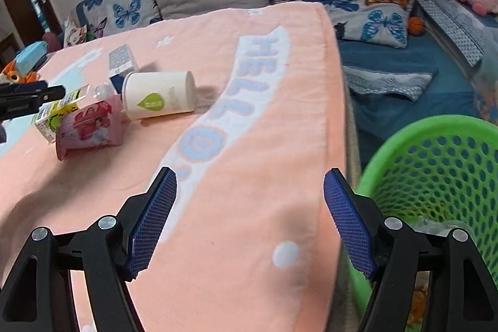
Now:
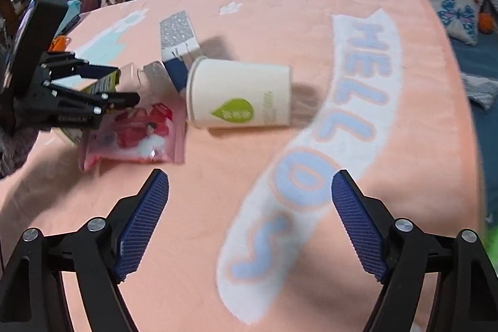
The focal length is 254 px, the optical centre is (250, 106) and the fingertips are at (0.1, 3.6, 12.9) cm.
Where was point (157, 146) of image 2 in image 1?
[104, 135]
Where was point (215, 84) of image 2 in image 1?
[139, 86]
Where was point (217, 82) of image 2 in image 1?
[140, 85]
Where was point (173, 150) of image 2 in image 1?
[114, 136]
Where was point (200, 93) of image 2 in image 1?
[130, 93]
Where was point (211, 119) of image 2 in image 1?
[137, 110]
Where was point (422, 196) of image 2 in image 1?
[285, 144]
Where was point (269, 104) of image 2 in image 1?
[173, 95]
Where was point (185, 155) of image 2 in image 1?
[123, 138]
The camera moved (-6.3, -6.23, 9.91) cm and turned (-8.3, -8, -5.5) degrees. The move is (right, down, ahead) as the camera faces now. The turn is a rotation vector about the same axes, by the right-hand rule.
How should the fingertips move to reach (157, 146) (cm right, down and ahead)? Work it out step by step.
In image 1: (104, 135)
Lens distortion: large, but it has little effect on this depth
Corrected for the turn = (104, 135) rotated by (8.3, 8, 5.5) degrees = (148, 86)
Shift in y = 86 - 146 = -60 px
Pixels from centre = 86 - 106 = -20 px
Depth = (focal length × move down - pixels from centre × move ahead) / shift = (254 × (-6.23) - (-20) × 9.91) / (-60) = (-1582.42 - (-198.2)) / (-60) = -1384.22 / (-60) = 23.1 cm
Right of the camera ≈ -8.9 cm
Down from the camera ≈ 3.8 cm
From the fingertips = (right, down, depth) - fingertips = (-8.9, 3.8, 23.1) - (0.1, 3.6, 12.9) = (-9.0, 0.2, 10.2) cm
Is that point where the fingertips would close? no
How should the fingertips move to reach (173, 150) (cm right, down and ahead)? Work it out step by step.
In image 1: (114, 136)
Lens distortion: large, but it has little effect on this depth
Corrected for the turn = (114, 136) rotated by (8.3, 8, 5.5) degrees = (157, 88)
Shift in y = 88 - 150 = -62 px
Pixels from centre = 88 - 106 = -18 px
Depth = (focal length × move down - pixels from centre × move ahead) / shift = (254 × (-6.23) - (-18) × 9.91) / (-62) = (-1582.42 - (-178.38)) / (-62) = -1404.04 / (-62) = 22.6 cm
Right of the camera ≈ -7.1 cm
Down from the camera ≈ 4.1 cm
From the fingertips = (right, down, depth) - fingertips = (-7.1, 4.1, 22.6) - (0.1, 3.6, 12.9) = (-7.2, 0.5, 9.7) cm
Is that point where the fingertips would close? no
